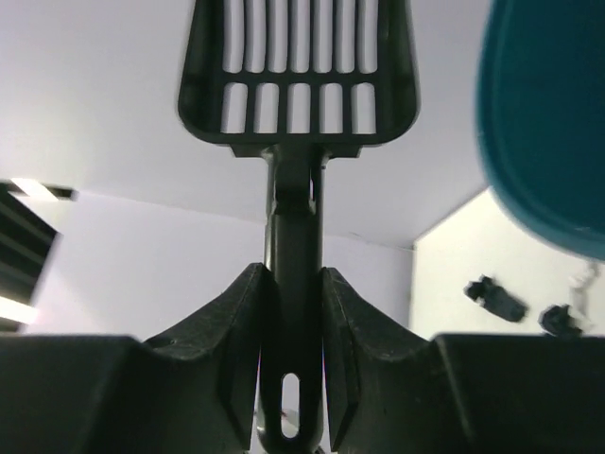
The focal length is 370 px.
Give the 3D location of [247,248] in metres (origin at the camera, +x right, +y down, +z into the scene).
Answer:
(-0.148, 0.063, 1.038)

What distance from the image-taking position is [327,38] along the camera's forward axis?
0.161 meters

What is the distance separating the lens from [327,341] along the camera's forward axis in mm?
110

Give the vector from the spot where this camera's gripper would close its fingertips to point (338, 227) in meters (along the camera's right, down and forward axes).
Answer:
(0.108, -0.014, 0.877)

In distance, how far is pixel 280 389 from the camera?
0.128m

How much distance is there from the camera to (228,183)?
2.790 ft

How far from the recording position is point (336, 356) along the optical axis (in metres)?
0.089

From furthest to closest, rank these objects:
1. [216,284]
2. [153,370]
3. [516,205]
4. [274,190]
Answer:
[216,284], [516,205], [274,190], [153,370]

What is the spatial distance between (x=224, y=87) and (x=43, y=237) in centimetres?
248.2

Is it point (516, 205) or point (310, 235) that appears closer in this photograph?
point (310, 235)

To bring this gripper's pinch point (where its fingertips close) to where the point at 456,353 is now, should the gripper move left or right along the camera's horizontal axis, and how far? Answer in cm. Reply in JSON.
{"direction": "right", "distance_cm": 1.7}

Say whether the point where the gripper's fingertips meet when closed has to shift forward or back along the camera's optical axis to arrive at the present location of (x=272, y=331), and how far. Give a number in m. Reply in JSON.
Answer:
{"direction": "back", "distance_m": 0.020}

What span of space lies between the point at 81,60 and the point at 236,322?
24.02 inches

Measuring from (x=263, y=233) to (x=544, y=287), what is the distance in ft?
2.337

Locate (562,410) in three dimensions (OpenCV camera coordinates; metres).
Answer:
(0.022, 0.015, 0.030)

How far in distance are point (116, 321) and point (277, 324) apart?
95.0cm

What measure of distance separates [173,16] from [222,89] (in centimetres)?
37.4

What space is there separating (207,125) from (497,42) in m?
0.168

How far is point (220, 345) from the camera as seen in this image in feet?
0.228

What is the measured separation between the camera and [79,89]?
60.6 centimetres

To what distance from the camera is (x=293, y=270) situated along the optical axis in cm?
13.3

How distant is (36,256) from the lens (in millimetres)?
2130

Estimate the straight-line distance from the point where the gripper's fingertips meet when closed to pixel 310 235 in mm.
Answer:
21

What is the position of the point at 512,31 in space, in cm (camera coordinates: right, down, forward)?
(11.8, -10.8, 20.5)

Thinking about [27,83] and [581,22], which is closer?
[581,22]

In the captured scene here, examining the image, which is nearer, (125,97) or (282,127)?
(282,127)

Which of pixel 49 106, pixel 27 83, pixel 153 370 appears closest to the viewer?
pixel 153 370
